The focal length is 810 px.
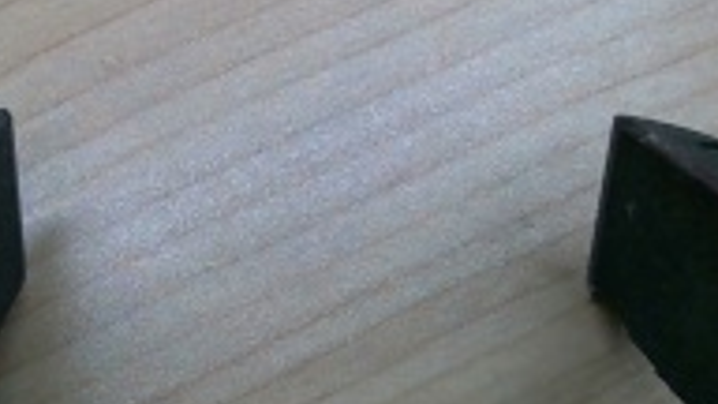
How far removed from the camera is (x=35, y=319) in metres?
0.10

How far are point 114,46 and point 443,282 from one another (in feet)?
0.19

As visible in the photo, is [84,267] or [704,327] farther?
[84,267]

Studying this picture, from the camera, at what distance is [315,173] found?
4.39 inches

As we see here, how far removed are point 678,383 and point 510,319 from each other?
25 millimetres

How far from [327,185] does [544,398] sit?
37mm

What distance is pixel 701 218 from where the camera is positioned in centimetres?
8.0

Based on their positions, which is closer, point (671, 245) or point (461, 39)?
point (671, 245)

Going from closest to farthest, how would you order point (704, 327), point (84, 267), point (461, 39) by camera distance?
point (704, 327), point (84, 267), point (461, 39)

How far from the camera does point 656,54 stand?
127mm

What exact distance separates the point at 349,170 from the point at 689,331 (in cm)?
4.6

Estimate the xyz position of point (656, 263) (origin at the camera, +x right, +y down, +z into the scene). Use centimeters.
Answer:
(2.9, 0.6, 8.6)

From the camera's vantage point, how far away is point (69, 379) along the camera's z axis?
0.10 meters

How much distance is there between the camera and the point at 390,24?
123 mm

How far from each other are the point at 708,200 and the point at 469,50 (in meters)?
0.05

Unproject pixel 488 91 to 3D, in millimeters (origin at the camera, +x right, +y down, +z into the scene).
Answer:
(18, -16, 120)

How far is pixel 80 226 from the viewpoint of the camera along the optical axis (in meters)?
0.10

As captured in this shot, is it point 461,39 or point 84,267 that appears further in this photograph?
point 461,39

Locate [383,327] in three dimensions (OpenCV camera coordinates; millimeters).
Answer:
(3, 15, 105)

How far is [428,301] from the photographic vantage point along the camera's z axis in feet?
0.35

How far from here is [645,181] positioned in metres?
0.09

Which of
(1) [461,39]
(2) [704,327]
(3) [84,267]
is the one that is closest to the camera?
(2) [704,327]
